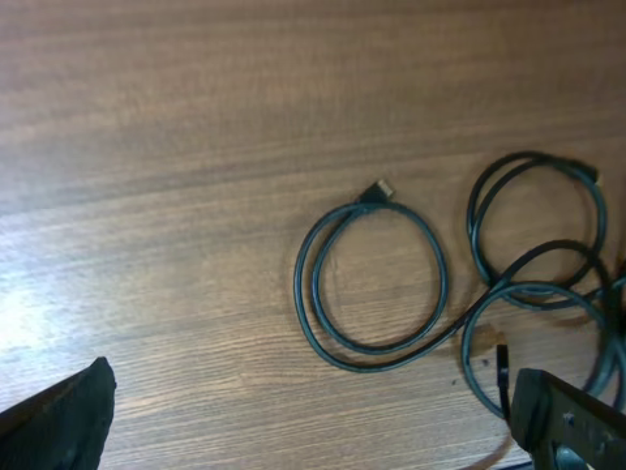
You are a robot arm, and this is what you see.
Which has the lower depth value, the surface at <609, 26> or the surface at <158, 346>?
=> the surface at <158, 346>
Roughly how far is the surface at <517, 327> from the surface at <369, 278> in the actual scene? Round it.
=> 12 cm
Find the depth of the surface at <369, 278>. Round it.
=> 31 cm
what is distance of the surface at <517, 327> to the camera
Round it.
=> 31 cm
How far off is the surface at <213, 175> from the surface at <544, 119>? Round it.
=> 26 cm
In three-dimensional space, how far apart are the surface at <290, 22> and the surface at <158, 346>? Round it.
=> 26 cm
